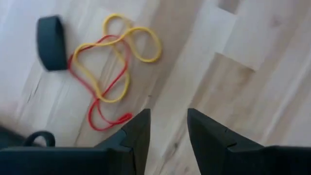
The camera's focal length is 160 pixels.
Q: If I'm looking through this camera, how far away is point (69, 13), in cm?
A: The camera is 16.7 centimetres from point (69, 13).
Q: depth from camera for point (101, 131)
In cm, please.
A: Roughly 17.7 centimetres from the viewpoint.
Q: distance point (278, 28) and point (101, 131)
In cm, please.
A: ~21.3 centimetres
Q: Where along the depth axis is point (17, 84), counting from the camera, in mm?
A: It's about 179 millimetres away.
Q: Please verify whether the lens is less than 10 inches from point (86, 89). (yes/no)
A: yes
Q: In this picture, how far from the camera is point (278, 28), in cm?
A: It's 15.4 centimetres away.
